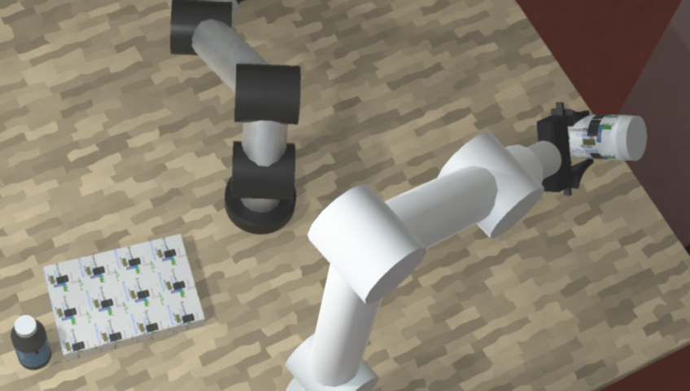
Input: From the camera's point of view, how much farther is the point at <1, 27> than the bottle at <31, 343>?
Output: About 0.4 m.
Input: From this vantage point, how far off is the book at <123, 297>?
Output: About 2.0 m.
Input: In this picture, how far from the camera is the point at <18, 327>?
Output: About 1.9 m.
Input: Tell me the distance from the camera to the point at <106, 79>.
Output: About 2.2 m.
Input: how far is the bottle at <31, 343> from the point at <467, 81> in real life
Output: About 0.9 m.
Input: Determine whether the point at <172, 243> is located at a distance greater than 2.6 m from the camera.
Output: No.
